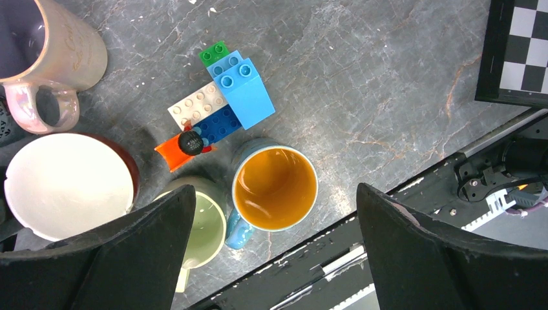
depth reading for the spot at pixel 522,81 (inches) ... 15
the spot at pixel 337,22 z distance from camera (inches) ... 15
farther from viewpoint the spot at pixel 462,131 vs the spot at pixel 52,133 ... spot at pixel 462,131
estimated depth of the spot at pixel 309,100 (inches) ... 15
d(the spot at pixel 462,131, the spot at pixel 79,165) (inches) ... 20
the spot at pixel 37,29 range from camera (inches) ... 12
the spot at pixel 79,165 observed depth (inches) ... 12
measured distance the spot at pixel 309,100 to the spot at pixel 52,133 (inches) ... 12
